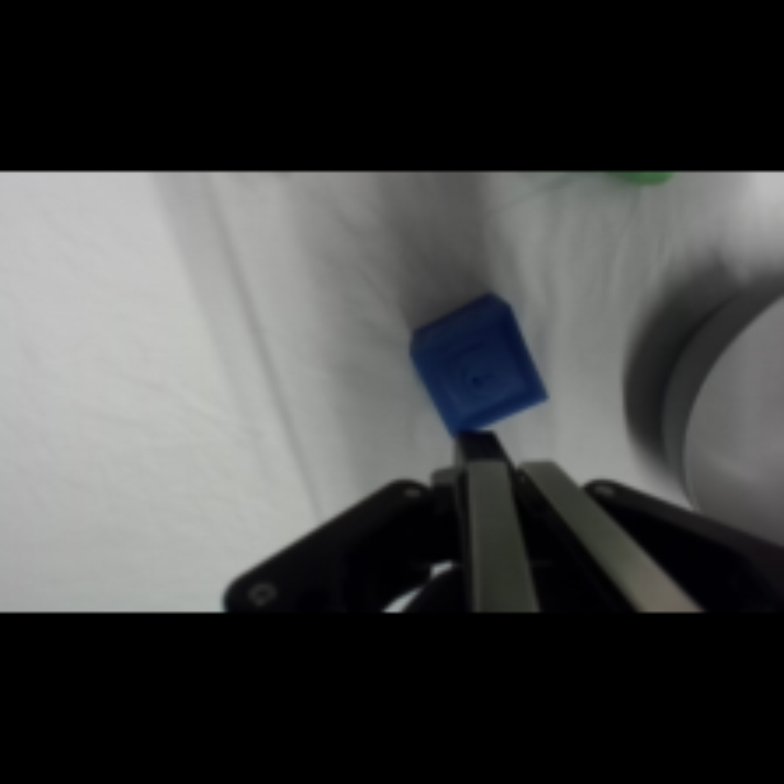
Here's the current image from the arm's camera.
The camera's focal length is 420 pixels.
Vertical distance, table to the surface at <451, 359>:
0.050 m.
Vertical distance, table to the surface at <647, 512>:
0.177 m.
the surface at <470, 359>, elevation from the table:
0.049 m.
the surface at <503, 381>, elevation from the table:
0.049 m.
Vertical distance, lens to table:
0.265 m.
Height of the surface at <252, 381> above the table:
0.000 m.
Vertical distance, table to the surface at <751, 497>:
0.018 m.
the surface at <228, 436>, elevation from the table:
0.000 m.
